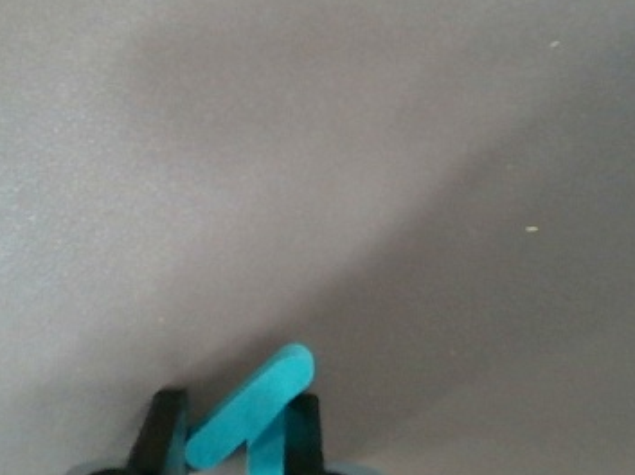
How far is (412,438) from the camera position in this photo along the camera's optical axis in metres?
0.164

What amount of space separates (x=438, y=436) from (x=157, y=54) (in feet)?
0.348

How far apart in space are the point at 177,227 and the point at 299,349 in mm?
38

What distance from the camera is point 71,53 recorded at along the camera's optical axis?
144 millimetres

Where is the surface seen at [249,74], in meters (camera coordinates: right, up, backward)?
(-0.015, 0.035, -0.147)

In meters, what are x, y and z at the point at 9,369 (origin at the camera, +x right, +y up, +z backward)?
(-0.070, -0.030, -0.157)

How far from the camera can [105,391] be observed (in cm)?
15.9

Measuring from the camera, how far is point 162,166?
0.150 metres

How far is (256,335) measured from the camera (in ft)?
0.518

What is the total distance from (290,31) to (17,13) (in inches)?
2.31

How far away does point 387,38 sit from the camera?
0.481 feet

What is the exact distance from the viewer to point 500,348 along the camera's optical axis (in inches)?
6.32

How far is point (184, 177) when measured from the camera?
0.150m

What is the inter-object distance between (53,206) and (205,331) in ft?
0.144

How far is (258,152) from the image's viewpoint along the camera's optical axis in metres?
0.150

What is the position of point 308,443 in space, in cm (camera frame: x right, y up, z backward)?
(-0.2, -4.0, -13.9)

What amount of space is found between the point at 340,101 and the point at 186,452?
8.4 centimetres

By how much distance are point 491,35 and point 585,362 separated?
0.250 ft
